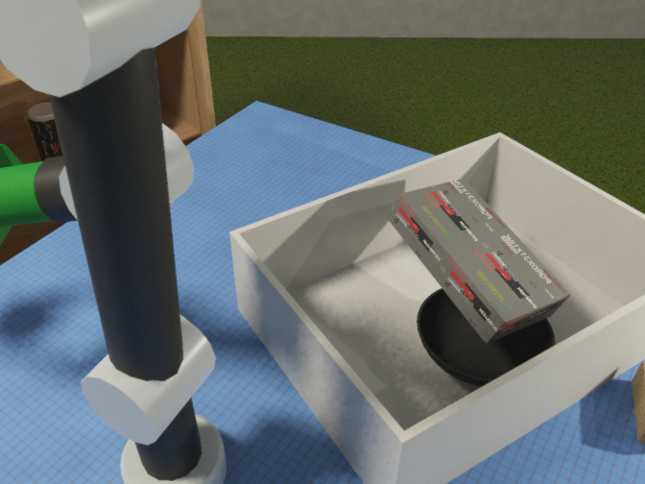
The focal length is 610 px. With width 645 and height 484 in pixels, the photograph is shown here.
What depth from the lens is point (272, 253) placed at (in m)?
0.699

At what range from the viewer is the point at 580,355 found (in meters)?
0.565

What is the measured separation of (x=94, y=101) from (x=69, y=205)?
0.685ft

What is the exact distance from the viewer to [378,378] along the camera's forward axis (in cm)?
65.2

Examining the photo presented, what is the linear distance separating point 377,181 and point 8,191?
1.351ft

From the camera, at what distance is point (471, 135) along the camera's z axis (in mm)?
2824

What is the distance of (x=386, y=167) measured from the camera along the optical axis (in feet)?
3.205

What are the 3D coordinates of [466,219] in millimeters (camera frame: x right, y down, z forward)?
(158, -25, 677)

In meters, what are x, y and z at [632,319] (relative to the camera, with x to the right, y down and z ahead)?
(0.288, 0.072, 0.585)

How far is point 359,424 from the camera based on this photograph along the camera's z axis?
52.3 centimetres

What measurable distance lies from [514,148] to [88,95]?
2.085 feet

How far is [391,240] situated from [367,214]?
74mm

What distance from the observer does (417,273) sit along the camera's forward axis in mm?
781

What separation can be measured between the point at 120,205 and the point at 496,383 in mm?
340

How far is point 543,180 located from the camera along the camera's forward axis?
77.8 centimetres

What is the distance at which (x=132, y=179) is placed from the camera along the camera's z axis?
31.5cm

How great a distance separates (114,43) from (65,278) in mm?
589

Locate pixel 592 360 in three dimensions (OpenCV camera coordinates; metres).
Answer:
(0.255, 0.112, 0.592)
